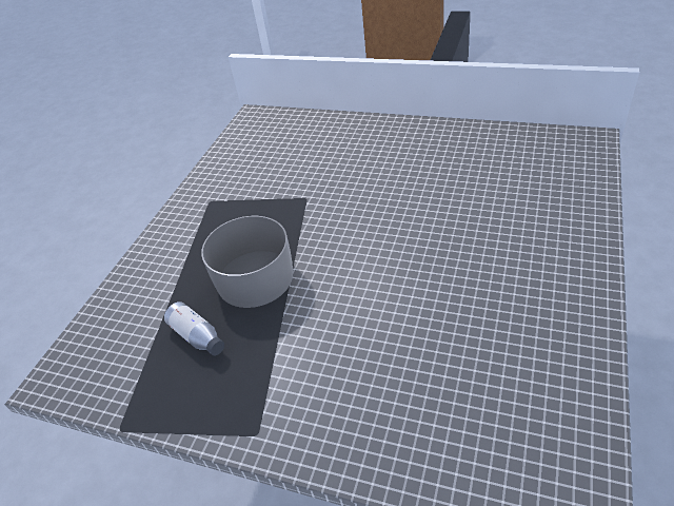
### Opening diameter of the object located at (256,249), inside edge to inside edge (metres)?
0.162

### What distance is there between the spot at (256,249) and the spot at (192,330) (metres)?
0.257

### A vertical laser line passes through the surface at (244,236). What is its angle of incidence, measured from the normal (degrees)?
88

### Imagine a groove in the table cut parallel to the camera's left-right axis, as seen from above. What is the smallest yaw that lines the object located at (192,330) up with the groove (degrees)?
43

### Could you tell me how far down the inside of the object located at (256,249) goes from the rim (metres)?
0.094

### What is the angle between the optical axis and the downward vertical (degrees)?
46

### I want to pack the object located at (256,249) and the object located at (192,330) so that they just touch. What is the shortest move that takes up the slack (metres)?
0.062

